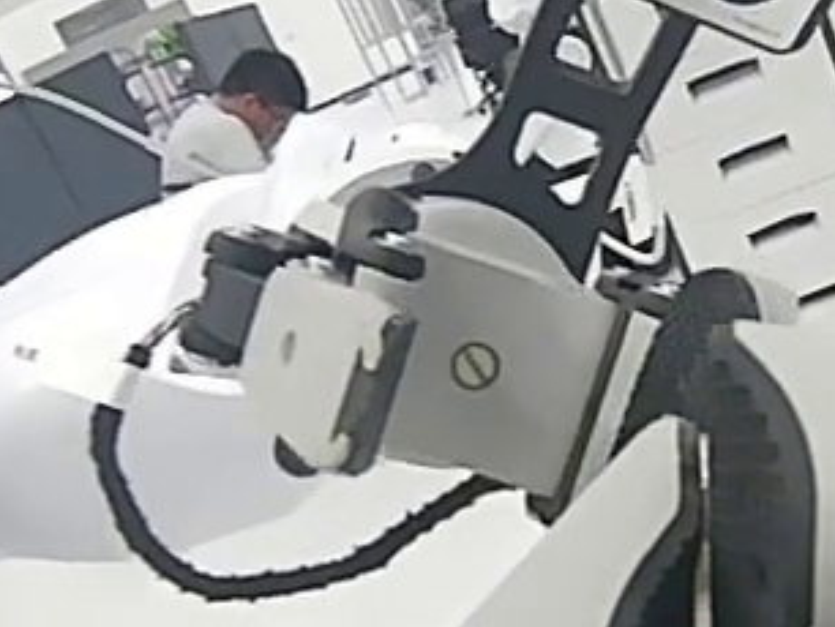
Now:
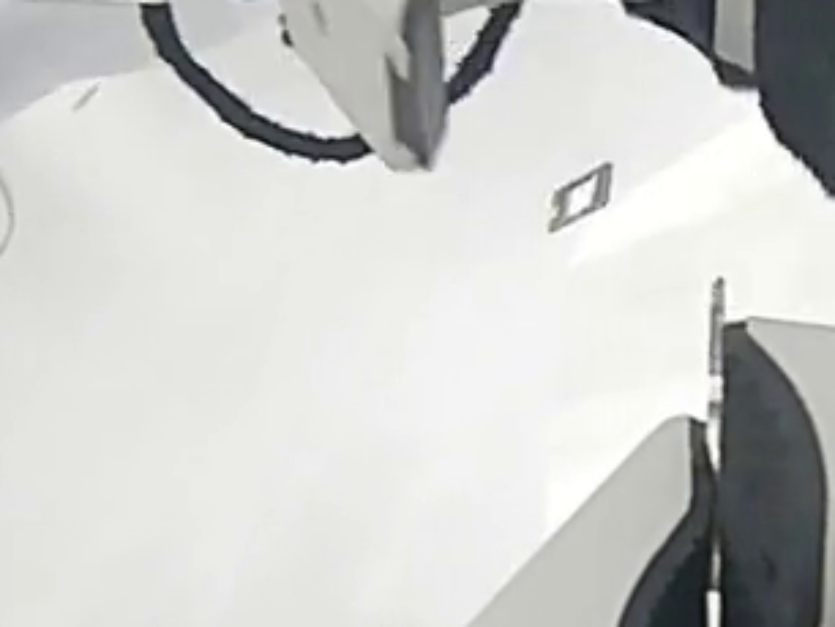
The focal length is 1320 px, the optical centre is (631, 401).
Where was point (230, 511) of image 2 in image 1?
out of view
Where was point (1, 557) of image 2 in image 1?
out of view
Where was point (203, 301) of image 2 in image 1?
out of view
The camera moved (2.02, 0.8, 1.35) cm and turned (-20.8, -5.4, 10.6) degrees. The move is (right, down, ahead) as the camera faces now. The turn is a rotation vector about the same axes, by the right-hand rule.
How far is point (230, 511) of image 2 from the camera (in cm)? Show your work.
Match in image 1: out of view, so can't triangulate
Depth by eye ≈ 247.6 cm
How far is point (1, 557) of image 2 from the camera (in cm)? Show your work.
Match in image 1: out of view, so can't triangulate
Depth by eye ≈ 301.1 cm
